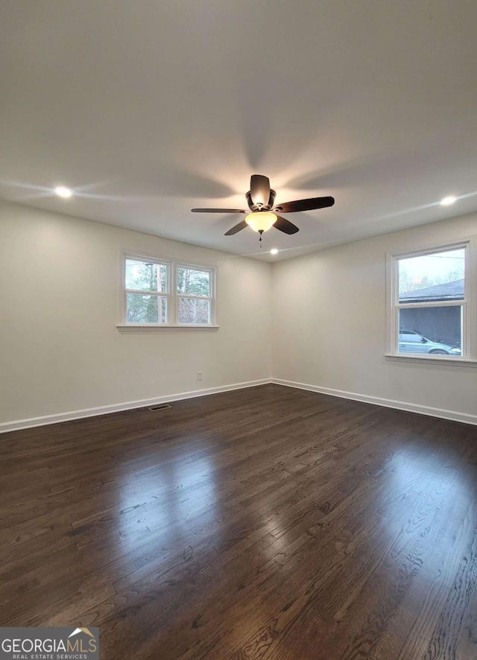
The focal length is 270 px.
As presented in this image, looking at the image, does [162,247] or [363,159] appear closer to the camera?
[363,159]

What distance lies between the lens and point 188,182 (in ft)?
9.05

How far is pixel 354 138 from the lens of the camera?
2.12m

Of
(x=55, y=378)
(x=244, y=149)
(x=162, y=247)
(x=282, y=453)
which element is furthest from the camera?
(x=162, y=247)

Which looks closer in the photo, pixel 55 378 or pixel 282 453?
pixel 282 453

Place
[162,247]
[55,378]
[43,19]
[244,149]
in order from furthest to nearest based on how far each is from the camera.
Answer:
[162,247] > [55,378] > [244,149] > [43,19]

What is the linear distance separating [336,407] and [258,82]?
3988mm

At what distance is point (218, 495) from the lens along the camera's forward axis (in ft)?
6.55

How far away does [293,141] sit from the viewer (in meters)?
2.15

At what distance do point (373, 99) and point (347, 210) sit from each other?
66.5 inches

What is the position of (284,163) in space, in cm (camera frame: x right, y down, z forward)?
(41, -149, 241)

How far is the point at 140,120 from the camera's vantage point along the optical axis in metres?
1.97

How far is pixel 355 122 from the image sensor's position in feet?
6.45

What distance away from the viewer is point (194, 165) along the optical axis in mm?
2475

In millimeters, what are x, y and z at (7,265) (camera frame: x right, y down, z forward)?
(-2758, -768, 3219)

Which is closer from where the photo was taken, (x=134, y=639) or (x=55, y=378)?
(x=134, y=639)

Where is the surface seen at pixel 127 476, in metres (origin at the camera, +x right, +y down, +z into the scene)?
(-0.93, 1.23, 2.26)

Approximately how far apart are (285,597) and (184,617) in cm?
45

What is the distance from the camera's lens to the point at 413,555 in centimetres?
148

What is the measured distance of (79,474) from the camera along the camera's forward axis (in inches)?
89.8

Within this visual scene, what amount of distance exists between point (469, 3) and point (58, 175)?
318 centimetres

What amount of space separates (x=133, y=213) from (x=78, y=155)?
3.93 feet

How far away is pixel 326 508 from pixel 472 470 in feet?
5.00
